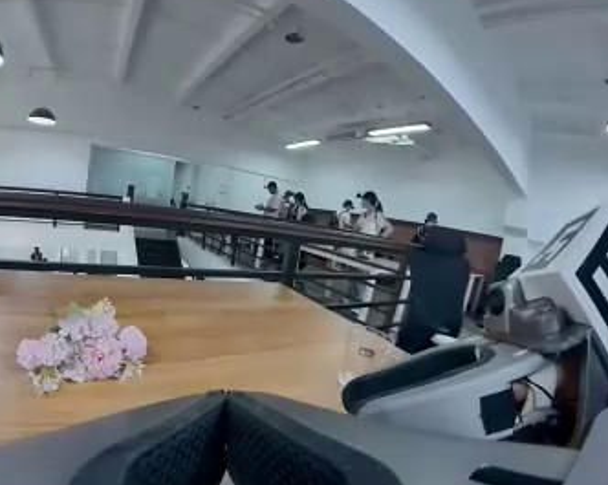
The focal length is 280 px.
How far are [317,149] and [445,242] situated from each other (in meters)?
5.79

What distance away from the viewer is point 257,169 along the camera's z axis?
21.339 feet

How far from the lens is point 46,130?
372.7 centimetres

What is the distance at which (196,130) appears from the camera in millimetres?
5801

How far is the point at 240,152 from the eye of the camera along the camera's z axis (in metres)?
6.36

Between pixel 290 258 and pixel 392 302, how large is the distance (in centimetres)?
115.4

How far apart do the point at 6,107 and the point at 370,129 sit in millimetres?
7415

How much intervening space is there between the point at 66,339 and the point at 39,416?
107 millimetres

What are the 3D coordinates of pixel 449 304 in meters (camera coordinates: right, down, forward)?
(0.981, 0.394, 1.824)

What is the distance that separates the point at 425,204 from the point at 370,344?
6215 millimetres

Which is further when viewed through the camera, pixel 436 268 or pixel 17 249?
pixel 17 249

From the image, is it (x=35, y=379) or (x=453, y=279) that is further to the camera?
(x=453, y=279)

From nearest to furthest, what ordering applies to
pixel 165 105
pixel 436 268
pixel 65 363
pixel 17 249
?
pixel 65 363
pixel 436 268
pixel 17 249
pixel 165 105

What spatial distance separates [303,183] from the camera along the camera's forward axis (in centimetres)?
697.1

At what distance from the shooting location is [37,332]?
316 mm

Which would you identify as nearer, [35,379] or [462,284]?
[35,379]

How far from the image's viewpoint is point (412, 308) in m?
1.80

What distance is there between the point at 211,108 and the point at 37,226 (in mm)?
4656

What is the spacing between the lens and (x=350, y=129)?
624.0 cm

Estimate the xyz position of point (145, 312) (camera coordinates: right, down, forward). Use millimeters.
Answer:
(-350, 158, 538)

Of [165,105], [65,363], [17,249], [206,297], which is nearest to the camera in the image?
[65,363]

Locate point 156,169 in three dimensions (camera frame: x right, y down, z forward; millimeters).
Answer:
(-3200, -1716, 5489)

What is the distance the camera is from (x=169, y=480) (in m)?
0.06
